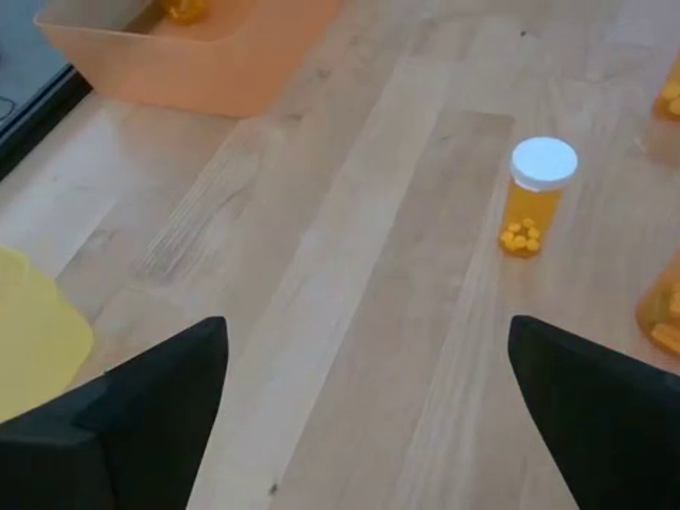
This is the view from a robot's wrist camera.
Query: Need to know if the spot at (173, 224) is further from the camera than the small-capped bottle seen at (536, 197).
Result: Yes.
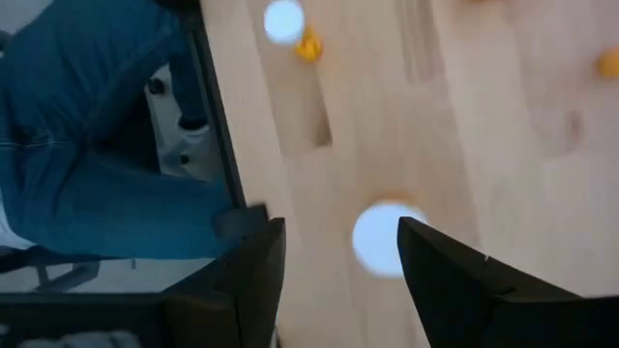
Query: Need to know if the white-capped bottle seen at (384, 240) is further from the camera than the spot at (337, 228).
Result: No.
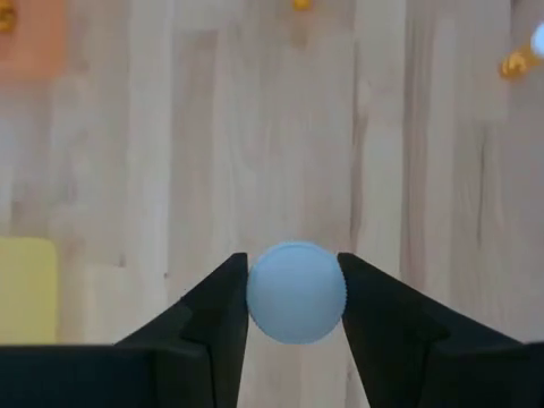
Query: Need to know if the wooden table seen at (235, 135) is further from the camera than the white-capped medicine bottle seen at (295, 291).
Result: Yes.
